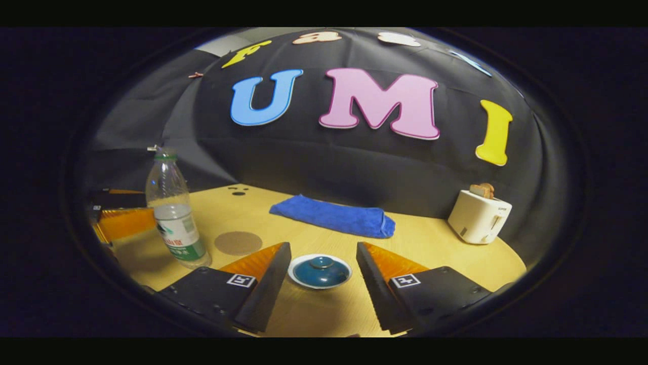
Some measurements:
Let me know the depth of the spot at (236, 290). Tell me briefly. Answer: The spot at (236, 290) sits about 0.05 metres away.
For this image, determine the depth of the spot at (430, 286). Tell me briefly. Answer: Maybe 0.05 metres.
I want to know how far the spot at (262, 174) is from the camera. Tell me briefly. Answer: Roughly 0.59 metres.
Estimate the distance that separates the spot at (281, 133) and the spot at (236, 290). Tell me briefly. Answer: Somewhere around 0.54 metres.
